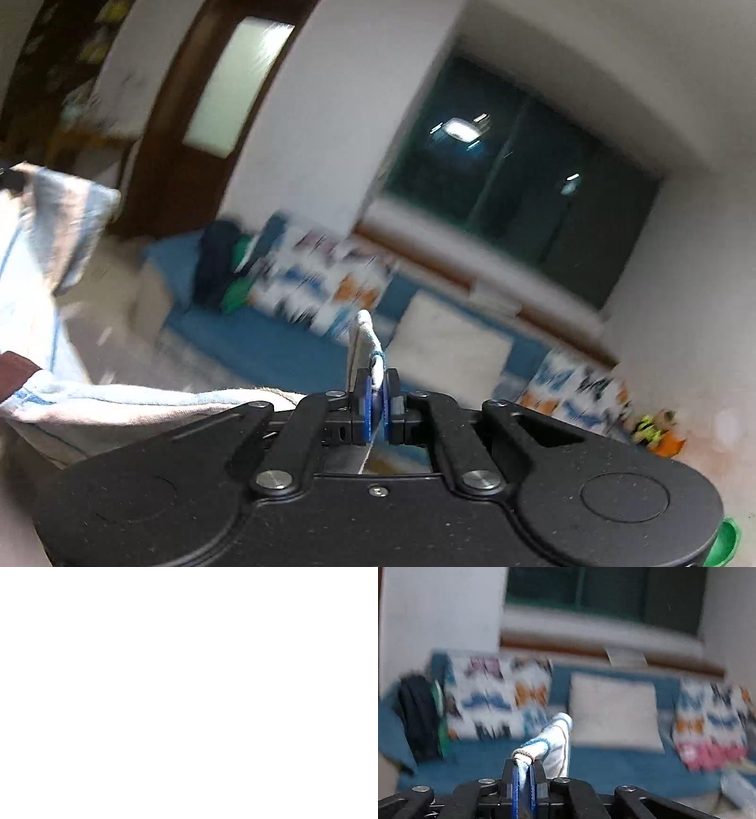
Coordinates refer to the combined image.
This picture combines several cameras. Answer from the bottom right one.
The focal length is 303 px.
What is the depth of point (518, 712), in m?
1.632
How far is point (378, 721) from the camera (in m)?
1.156
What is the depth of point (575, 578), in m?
2.427
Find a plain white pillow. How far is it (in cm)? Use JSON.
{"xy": [614, 711], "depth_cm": 172.8}
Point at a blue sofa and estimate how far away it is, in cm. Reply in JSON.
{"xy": [605, 768], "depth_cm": 142.0}
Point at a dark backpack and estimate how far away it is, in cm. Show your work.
Pixel: (419, 720)
Endpoints: (402, 722), (437, 713)
Apparent span = √((437 − 402)² + (722 − 713)²) = 36 px
Physical span ≈ 15.2 cm
Distance from the camera = focal length × physical span ÷ apparent span = 303 × 15.2 ÷ 36 = 127.9 cm
